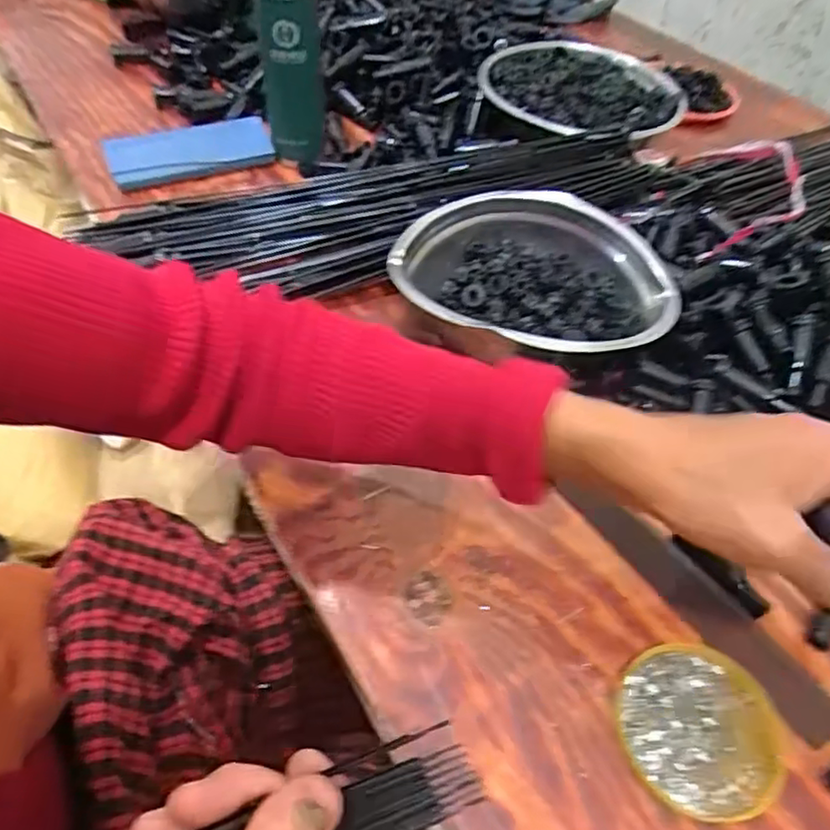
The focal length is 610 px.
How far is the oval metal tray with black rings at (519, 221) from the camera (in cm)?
49.0
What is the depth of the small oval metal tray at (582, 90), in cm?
68.5
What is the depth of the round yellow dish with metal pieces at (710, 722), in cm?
32.6
